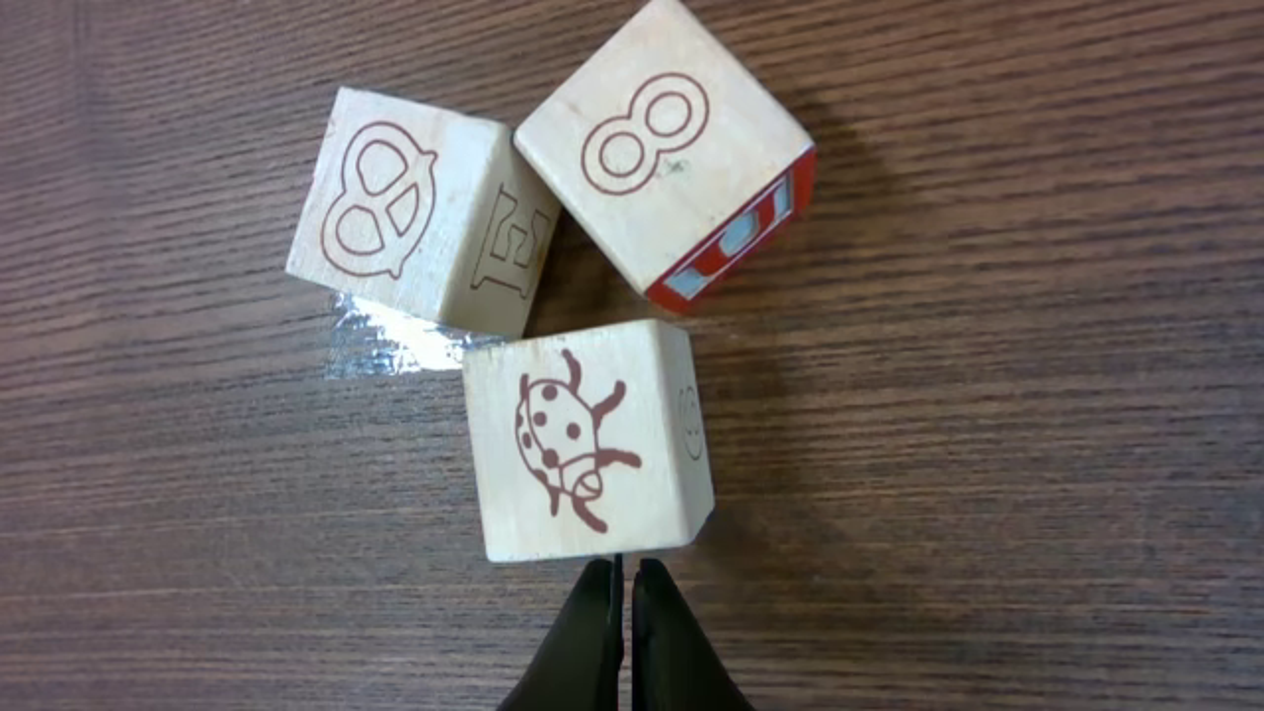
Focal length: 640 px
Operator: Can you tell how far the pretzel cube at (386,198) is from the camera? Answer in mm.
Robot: 94 mm
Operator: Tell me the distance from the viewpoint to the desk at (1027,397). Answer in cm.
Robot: 10.0 cm
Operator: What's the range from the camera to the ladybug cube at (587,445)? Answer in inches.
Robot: 3.3 in
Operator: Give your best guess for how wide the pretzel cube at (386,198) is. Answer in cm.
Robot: 3.8 cm
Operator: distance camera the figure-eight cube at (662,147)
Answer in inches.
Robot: 3.4 in
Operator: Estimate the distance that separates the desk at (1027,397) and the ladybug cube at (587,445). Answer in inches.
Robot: 2.8 in
